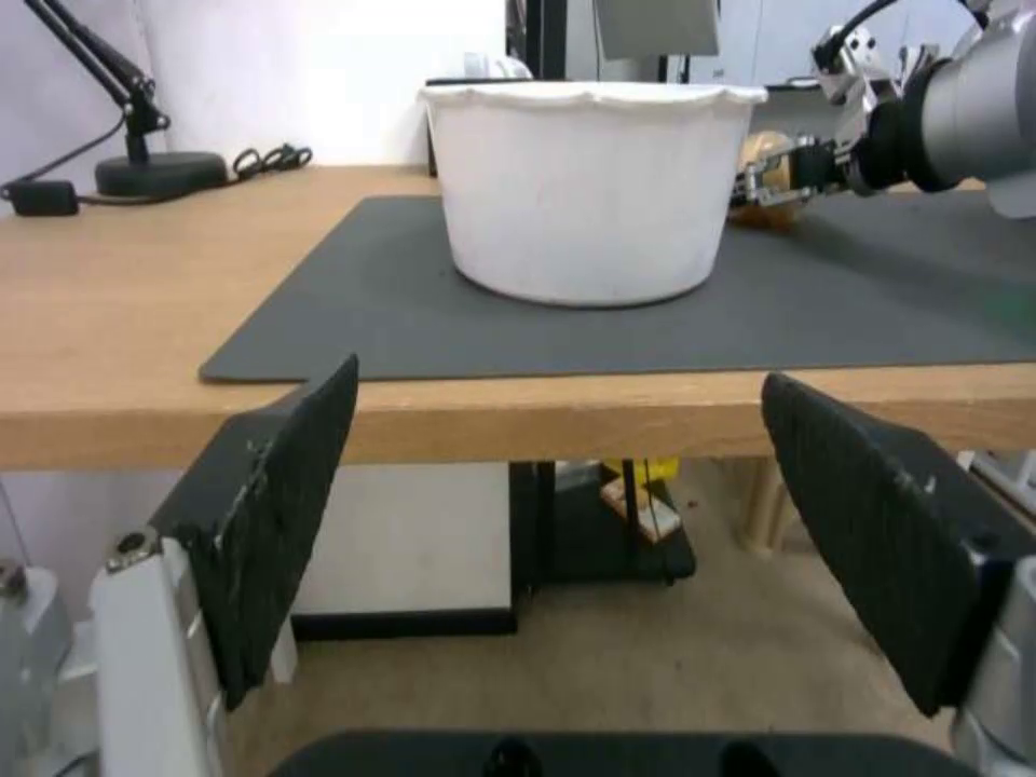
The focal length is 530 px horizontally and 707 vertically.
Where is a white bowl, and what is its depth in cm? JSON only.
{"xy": [588, 190], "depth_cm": 30.3}
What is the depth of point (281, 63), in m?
0.809
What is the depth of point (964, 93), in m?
0.336
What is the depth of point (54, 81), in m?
0.771
